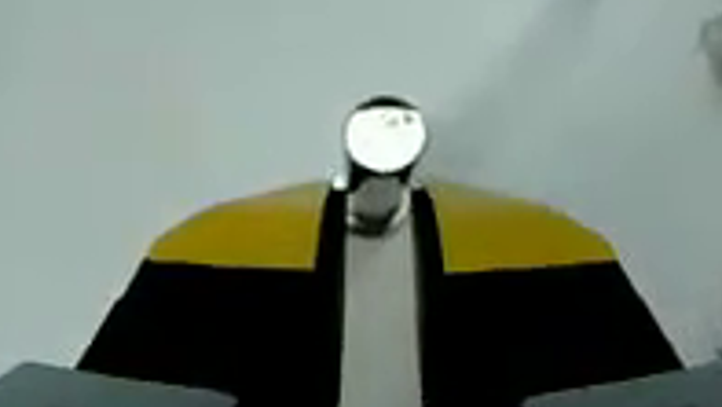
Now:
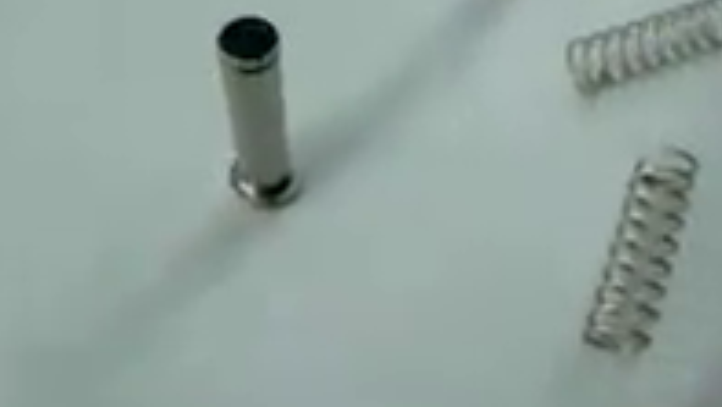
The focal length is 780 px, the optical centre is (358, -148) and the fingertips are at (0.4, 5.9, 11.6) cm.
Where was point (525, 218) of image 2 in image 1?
[665, 224]
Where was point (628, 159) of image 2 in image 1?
out of view
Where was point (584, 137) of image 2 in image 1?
[718, 127]
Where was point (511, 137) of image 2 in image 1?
[644, 126]
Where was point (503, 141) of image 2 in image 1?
[637, 131]
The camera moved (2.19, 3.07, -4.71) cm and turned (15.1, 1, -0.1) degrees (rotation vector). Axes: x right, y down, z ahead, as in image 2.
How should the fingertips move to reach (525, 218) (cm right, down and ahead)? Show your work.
In image 1: (665, 224)
Lens distortion: too large to triangulate
Estimated depth ≈ 16.8 cm
Right of the camera ≈ 4.0 cm
Down from the camera ≈ 8.7 cm
From the fingertips = (right, down, depth) - fingertips = (4.0, 8.7, 16.8) - (0.4, 5.9, 11.6) = (3.6, 2.8, 5.2) cm
Between the fingers? no
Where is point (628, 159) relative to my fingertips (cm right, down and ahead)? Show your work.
In image 1: out of view, so can't triangulate
Estimated depth ≈ 18.1 cm
Right of the camera ≈ 6.9 cm
Down from the camera ≈ 7.9 cm
From the fingertips = (right, down, depth) - fingertips = (6.9, 7.9, 18.1) - (0.4, 5.9, 11.6) = (6.5, 2.0, 6.5) cm
Between the fingers? no
